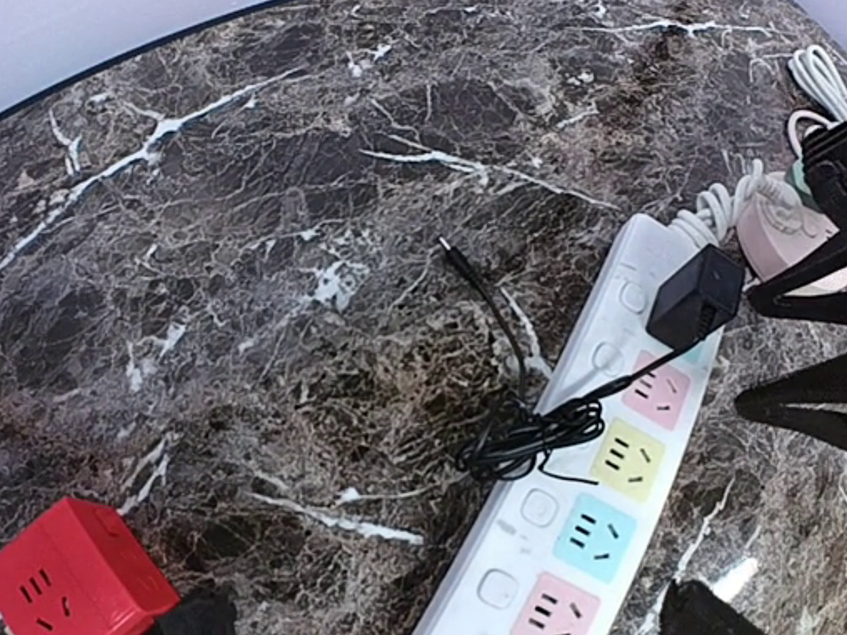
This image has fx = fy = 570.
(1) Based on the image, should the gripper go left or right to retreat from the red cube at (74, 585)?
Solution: right
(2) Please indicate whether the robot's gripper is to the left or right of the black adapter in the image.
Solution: left
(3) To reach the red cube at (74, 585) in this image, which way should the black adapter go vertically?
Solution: down
